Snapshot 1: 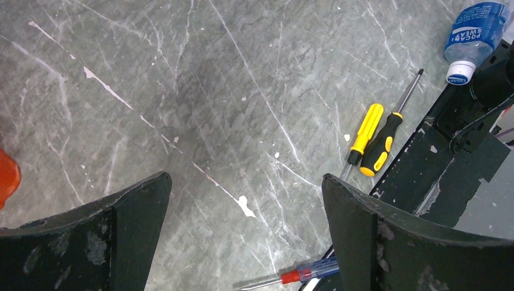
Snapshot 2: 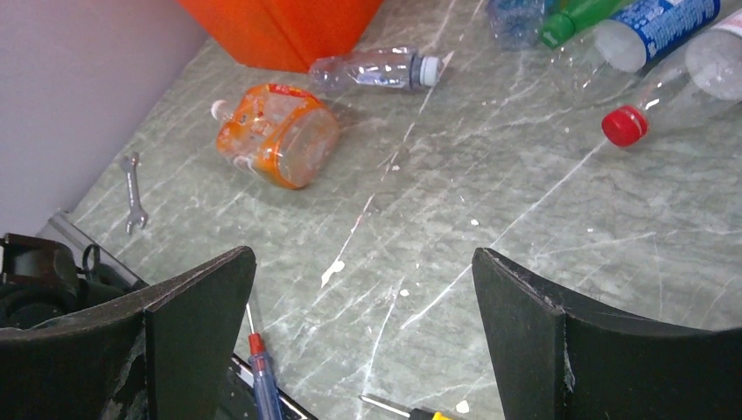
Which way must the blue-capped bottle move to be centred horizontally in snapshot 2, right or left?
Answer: left
